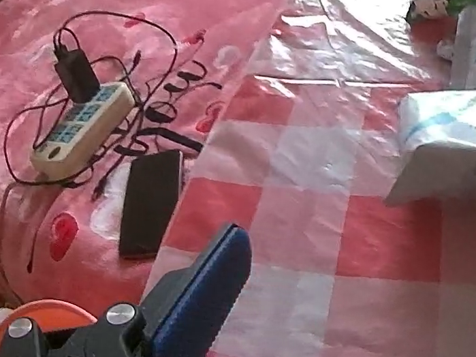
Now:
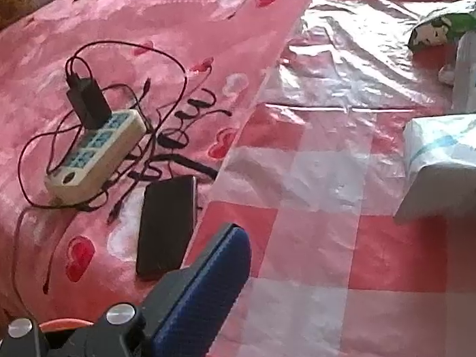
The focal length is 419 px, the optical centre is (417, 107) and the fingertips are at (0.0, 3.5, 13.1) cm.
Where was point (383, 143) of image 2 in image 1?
[376, 119]
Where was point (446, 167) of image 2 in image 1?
[443, 147]
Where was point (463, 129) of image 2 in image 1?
[462, 106]
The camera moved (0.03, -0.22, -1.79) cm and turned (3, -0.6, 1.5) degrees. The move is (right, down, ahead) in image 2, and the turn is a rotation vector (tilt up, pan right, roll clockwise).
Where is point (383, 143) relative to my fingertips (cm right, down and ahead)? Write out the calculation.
Same point in image 1: (376, 119)
Lens distortion: small
Without the rotation = (376, 119) rotated by (-3, 0.6, -1.5) degrees = (381, 142)
Parallax in x = 381 − 383 = -2 px, too small to triangulate
Estimated depth ≈ 31.8 cm
Right of the camera = (x − centre x) × depth ÷ focal length = (383 − 417) × 31.8 ÷ 419 = -2.6 cm
Down from the camera = (y − centre y) × depth ÷ focal length = (143 − 107) × 31.8 ÷ 419 = 2.7 cm
Offset = (right, down, depth) − fingertips = (-2.6, 2.7, 31.8) − (0.0, 3.5, 13.1) = (-2.6, -0.8, 18.7) cm
Is that point where the fingertips would close? no
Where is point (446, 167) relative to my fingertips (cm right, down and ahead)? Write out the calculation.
Same point in image 1: (443, 147)
Lens distortion: small
Without the rotation = (443, 147) rotated by (-3, 0.6, -1.5) degrees = (449, 169)
Parallax in x = 449 − 446 = 3 px, too small to triangulate
Estimated depth ≈ 23.2 cm
Right of the camera = (x − centre x) × depth ÷ focal length = (446 − 417) × 23.2 ÷ 419 = 1.6 cm
Down from the camera = (y − centre y) × depth ÷ focal length = (167 − 107) × 23.2 ÷ 419 = 3.3 cm
Offset = (right, down, depth) − fingertips = (1.6, 3.3, 23.2) − (0.0, 3.5, 13.1) = (1.6, -0.2, 10.1) cm
Is that point where the fingertips would close? no
